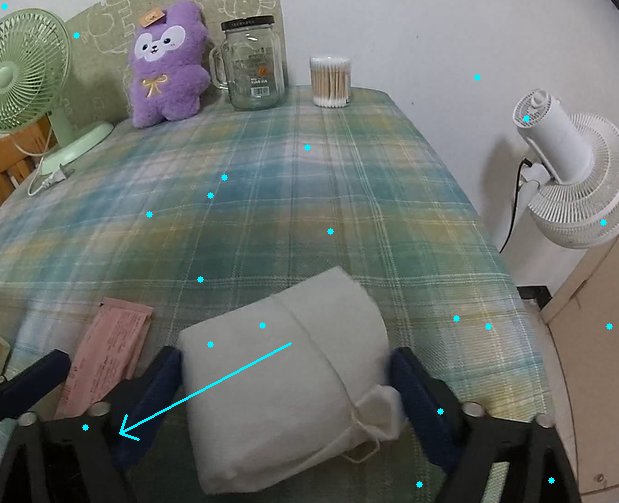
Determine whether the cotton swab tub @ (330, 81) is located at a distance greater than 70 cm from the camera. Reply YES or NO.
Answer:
NO.
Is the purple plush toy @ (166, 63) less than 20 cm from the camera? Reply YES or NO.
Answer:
NO.
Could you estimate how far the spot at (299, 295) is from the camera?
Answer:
12.2 cm.
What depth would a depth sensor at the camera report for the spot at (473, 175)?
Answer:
55.9 cm.
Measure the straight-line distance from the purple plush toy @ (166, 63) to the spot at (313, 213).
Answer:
34.9 cm.
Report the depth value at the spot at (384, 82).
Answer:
43.1 cm.
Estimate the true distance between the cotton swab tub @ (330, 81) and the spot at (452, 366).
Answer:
35.9 cm.
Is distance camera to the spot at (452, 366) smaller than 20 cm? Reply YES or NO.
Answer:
YES.
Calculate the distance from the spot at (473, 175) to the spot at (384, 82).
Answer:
29.9 cm.
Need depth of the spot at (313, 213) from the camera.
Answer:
19.1 cm.
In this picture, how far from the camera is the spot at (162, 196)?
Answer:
21.8 cm.
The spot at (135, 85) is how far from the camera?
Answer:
32.3 cm.
